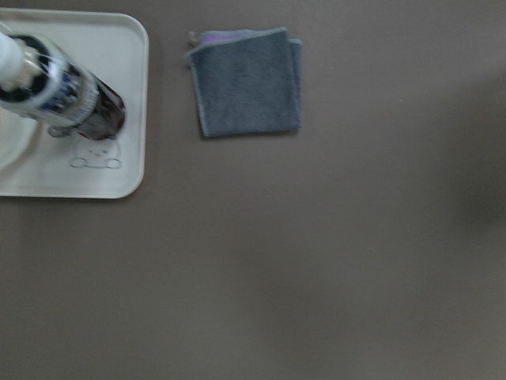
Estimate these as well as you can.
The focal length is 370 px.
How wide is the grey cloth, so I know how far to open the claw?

5.0in.

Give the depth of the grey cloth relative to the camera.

17.6in.

